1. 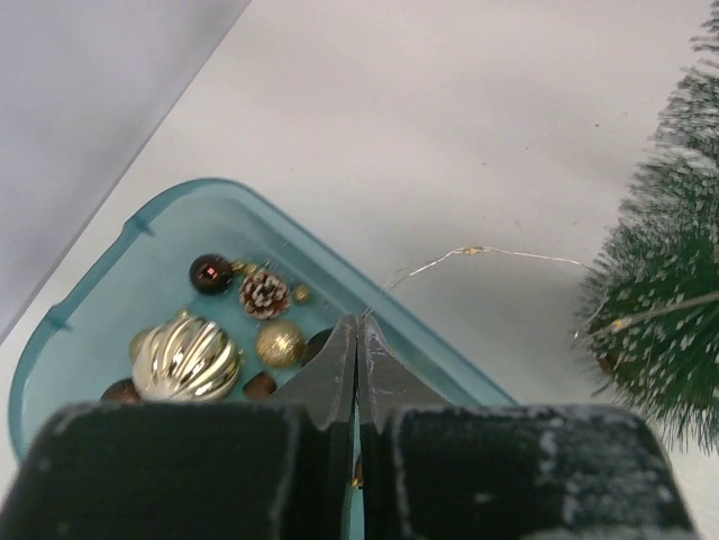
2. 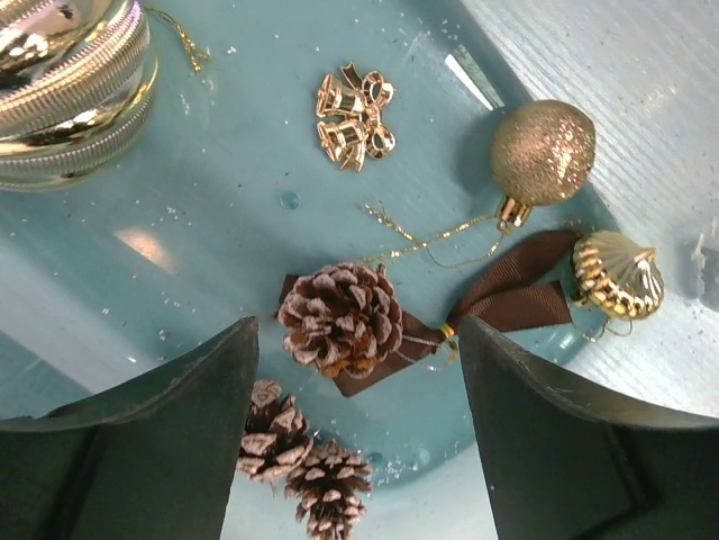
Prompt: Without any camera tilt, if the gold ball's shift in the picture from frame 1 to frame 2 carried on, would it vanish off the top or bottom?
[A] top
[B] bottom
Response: A

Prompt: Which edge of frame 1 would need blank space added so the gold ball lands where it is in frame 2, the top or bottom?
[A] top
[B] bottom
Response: B

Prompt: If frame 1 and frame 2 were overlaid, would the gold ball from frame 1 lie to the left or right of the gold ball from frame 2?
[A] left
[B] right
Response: A

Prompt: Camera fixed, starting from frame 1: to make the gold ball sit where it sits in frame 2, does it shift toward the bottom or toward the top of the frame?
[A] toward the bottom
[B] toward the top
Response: B

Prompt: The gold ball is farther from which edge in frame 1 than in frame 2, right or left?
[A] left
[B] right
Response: B

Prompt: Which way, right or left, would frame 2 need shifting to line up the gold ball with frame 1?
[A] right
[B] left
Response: B

